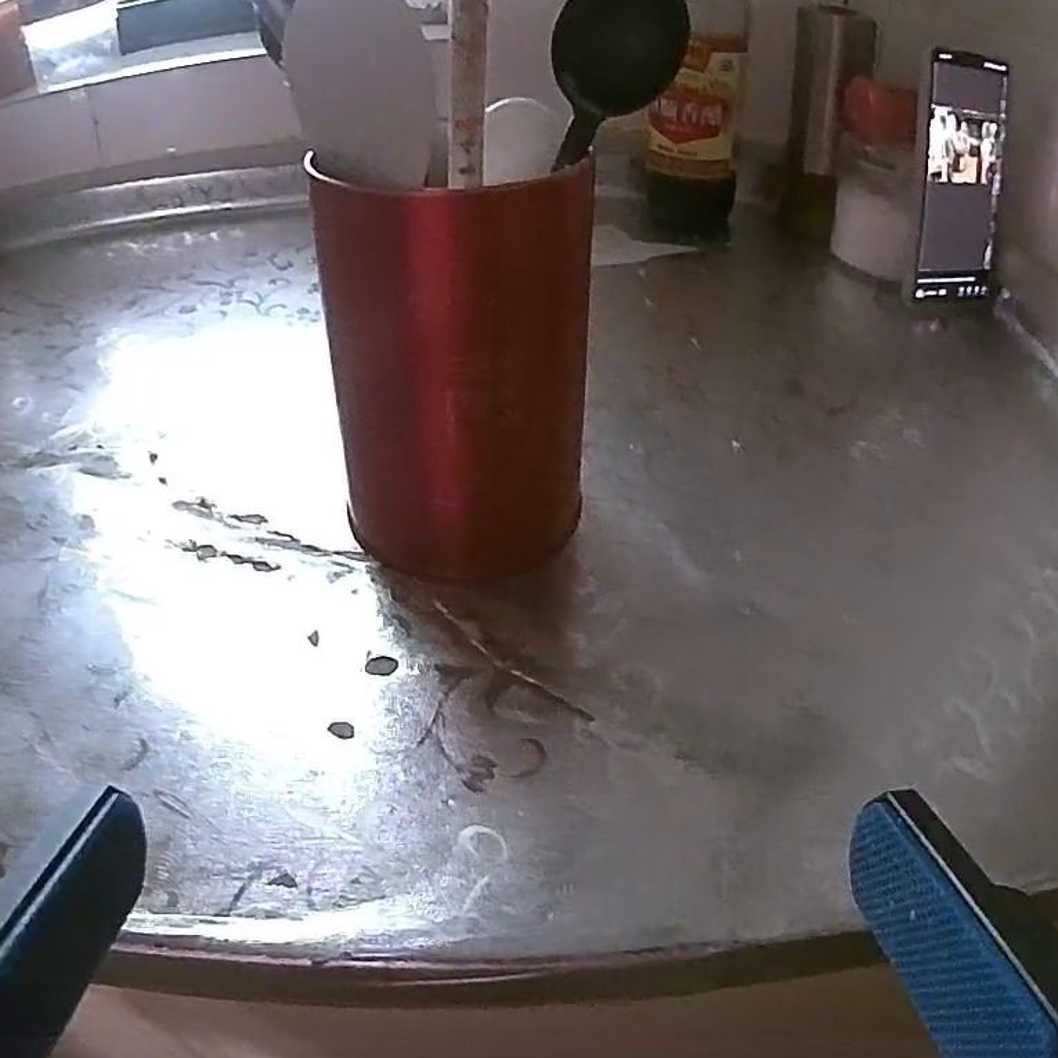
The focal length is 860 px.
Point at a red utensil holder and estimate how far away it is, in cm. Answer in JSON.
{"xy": [457, 299], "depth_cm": 23.4}
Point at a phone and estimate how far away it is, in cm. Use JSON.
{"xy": [963, 155], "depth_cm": 41.5}
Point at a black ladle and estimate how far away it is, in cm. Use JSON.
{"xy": [625, 24], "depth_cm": 22.1}
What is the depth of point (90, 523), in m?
0.330
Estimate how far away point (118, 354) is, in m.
0.440
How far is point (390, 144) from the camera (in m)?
0.209
